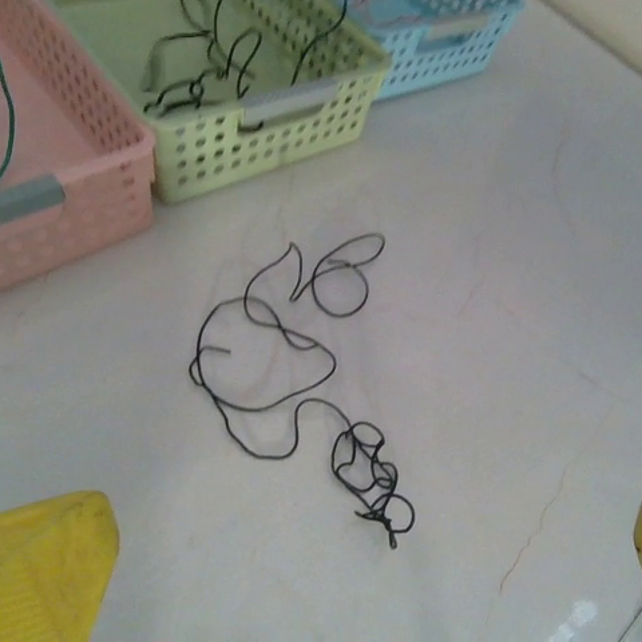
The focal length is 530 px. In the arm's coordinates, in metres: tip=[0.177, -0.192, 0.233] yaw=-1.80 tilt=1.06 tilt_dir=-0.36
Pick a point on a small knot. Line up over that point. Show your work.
Small knot: at (371, 479)
Going straight down, the gripper lands at: (283, 621)
Offset right in the picture ≈ 0.047 m
Offset up in the picture ≈ 0.077 m
Picture right, in the arm's axes = (cos(yaw), sin(yaw)) = (cos(-1.80), sin(-1.80)) = (-0.227, -0.974)
Picture up, in the arm's axes = (-sin(yaw), cos(yaw)) = (0.974, -0.227)
Move = offset right × picture right + offset up × picture up = 0.047 × (-0.227, -0.974) + 0.077 × (0.974, -0.227) = (0.064, -0.063) m
Goal = tip + move = (0.177, -0.192) + (0.064, -0.063) = (0.241, -0.255) m
Distance to move = √(0.064² + (-0.063)²) = 0.090 m
Lined up to begin with (within 0.02 m)? 0.090 ≥ 0.02, so no
